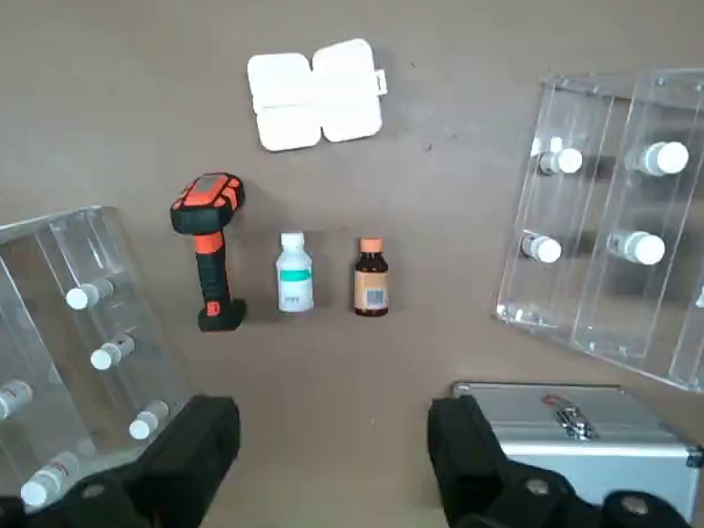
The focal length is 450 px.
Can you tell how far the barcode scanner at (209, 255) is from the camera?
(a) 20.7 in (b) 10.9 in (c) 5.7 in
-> a
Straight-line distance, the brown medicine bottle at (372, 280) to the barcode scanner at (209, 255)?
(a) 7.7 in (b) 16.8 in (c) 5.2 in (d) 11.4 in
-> a
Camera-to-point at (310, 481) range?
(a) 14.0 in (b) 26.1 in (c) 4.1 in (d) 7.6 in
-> b
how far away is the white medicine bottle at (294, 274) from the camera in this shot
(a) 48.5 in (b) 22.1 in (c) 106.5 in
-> b
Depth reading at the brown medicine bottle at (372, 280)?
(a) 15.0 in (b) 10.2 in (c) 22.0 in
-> c
